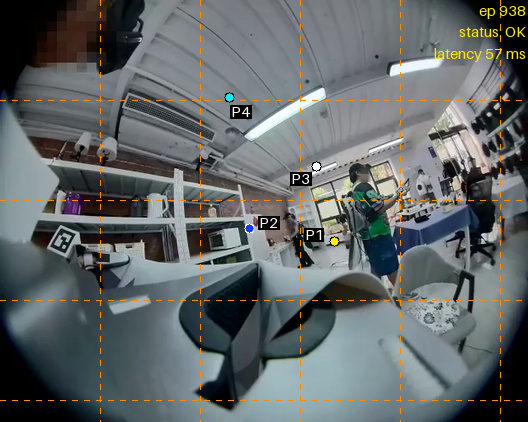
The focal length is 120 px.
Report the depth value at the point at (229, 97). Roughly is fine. roughly 1.3 m
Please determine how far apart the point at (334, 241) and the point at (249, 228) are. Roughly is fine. roughly 4.1 m
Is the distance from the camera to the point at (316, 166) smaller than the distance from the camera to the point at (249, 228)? no
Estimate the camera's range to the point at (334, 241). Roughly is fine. roughly 4.5 m
